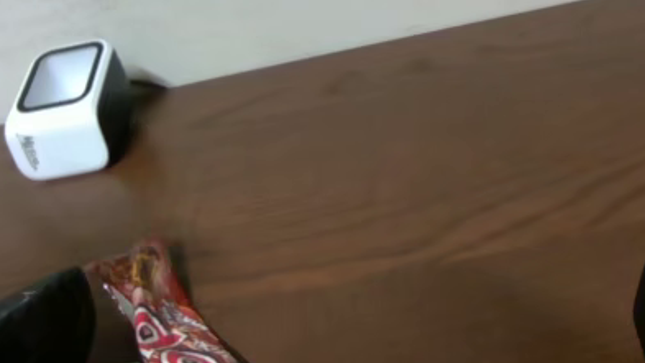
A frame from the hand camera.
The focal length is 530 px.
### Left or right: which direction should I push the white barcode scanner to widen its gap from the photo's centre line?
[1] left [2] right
1

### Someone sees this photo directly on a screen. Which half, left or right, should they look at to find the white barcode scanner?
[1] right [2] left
2

